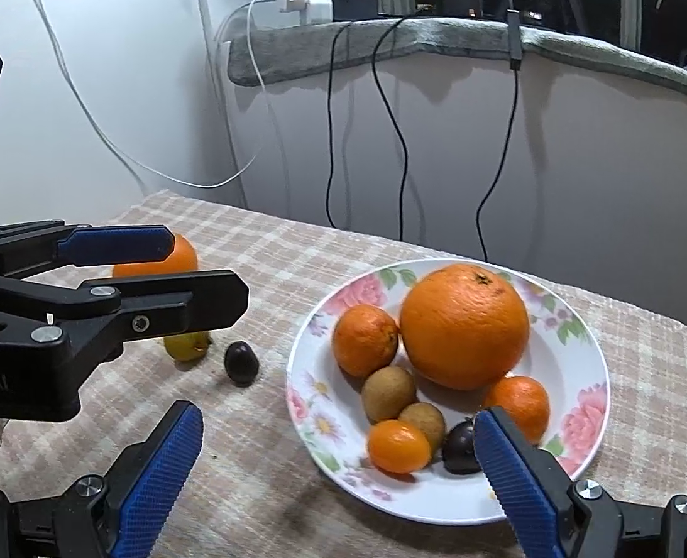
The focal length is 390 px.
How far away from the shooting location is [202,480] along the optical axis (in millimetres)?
182

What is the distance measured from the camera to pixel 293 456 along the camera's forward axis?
19.4 cm

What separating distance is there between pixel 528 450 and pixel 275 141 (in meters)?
0.588

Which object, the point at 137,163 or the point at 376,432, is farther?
the point at 137,163

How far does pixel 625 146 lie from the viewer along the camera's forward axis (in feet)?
1.078

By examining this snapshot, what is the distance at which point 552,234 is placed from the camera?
442 mm

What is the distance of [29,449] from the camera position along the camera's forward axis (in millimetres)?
188

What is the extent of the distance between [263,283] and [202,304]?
0.203m

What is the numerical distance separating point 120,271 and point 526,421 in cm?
29.2

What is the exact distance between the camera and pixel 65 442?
19.7 centimetres

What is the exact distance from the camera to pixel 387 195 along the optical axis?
1.788 ft

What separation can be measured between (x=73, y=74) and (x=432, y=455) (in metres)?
0.552

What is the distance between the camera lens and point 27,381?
0.191 ft

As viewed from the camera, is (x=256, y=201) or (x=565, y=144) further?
(x=256, y=201)

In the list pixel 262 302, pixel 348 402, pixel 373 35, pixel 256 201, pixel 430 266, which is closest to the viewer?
pixel 348 402

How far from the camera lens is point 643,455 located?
16.0cm

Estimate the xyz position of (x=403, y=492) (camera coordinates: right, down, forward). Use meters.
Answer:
(0.027, 0.092, 0.148)

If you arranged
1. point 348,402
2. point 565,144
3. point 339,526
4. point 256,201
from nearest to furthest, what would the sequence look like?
point 339,526 < point 348,402 < point 565,144 < point 256,201

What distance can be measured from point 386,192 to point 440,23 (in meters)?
0.253

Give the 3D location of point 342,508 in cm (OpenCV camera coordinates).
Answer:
(0.0, 11.3, 16.8)

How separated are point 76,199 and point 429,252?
0.441 meters

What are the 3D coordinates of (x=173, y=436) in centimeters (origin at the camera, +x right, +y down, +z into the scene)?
(-4.5, 4.1, 9.0)
